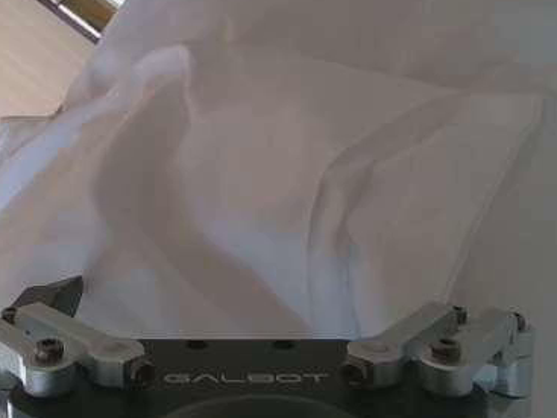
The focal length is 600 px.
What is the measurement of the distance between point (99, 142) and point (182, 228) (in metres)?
0.073

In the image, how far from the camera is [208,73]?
0.848 feet

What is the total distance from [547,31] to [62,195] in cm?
27.5

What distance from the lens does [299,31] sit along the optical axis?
1.230 ft

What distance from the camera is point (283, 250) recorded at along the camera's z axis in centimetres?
21.7

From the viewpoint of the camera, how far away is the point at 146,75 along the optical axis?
0.960ft

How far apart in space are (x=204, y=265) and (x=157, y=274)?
0.057ft

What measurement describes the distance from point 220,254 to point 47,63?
363.2 cm

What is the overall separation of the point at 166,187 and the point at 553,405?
0.162 meters

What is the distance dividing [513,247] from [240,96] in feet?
0.421

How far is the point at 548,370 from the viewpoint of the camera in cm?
24.2

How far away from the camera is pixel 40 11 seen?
3.276 meters

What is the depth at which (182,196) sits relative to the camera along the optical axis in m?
0.227

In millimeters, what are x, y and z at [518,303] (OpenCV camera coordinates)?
(91, 35, 248)

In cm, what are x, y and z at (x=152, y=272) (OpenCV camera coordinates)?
(-4.6, 2.3, 21.6)

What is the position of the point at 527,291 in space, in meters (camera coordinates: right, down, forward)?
(0.097, 0.031, 0.252)

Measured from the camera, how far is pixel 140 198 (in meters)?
0.227

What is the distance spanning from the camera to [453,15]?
35.4 cm
